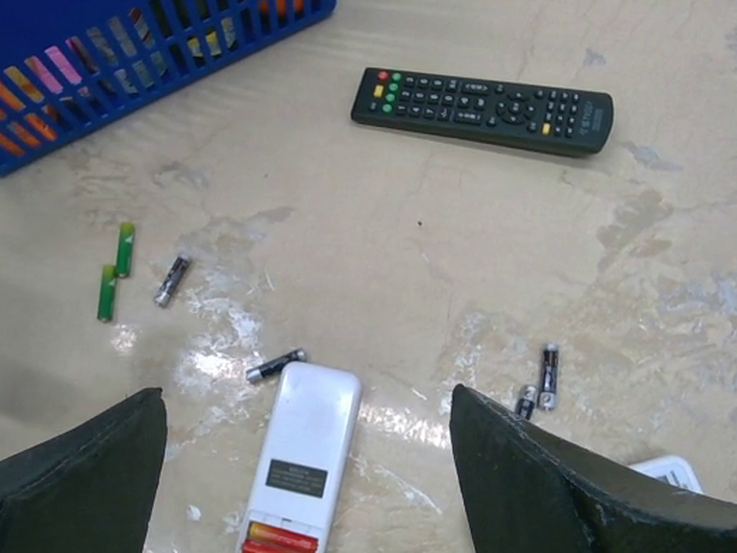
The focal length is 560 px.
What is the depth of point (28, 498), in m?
0.078
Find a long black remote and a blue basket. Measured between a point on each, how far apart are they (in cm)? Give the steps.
Long black remote: at (536, 119), depth ≈ 39.4 cm
Blue basket: at (4, 74), depth ≈ 37.5 cm
Difference in the image plane ≈ 37.2 cm
Depth difference = 39.4 - 37.5 = 1.9 cm
Straight-line distance = √(difference in the image plane² + depth difference²) = √(37.2² + 1.9²) = 37.2 cm
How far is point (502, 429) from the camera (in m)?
0.110
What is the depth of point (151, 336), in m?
0.406
